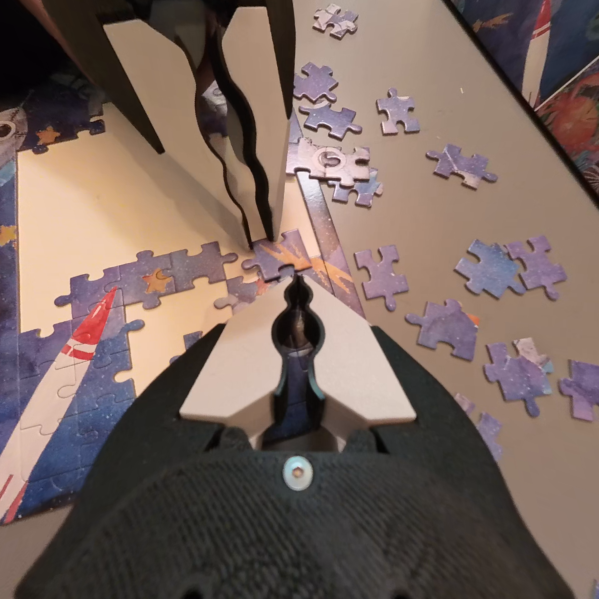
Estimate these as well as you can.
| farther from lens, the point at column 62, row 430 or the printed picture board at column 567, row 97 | printed picture board at column 567, row 97 |
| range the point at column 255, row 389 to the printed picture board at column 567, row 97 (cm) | 27 |
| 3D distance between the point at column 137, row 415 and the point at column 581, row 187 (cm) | 28 |
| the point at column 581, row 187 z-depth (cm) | 17 |
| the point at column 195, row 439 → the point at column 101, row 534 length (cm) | 2 |
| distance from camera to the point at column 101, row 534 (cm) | 4 |
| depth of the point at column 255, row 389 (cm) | 7 |
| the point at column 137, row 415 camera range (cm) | 6 |
